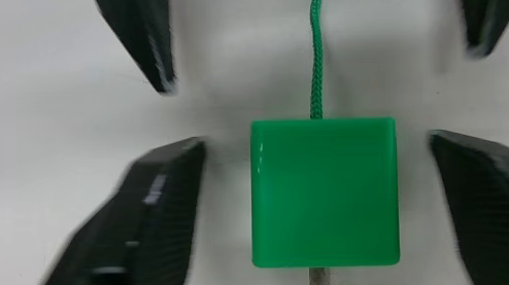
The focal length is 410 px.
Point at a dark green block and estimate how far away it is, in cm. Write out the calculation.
Pixel: (325, 174)
Edges: (323, 120), (326, 266)
Size in the image = sqrt((326 - 323)**2 + (266 - 120)**2) = 146 px
Real size ~ 3.1 cm
Depth = focal length * real size / size in the image = 410 * 3.1 / 146 = 8.7 cm
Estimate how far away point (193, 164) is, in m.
0.089
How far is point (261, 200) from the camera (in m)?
0.087
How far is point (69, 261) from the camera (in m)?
0.062
